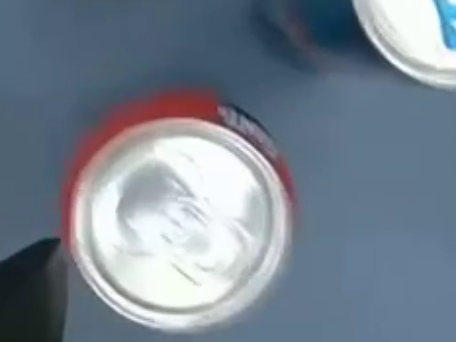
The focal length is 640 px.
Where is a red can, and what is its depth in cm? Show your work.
Pixel: (181, 219)
Edges: (65, 213), (292, 213)
Apparent size = 292 - 65 = 227 px
Actual size ~ 5.6 cm
Depth = focal length * actual size / apparent size = 640 * 5.6 / 227 = 15.8 cm
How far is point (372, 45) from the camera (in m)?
0.144
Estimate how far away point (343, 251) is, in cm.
28.8
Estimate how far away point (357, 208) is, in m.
0.285
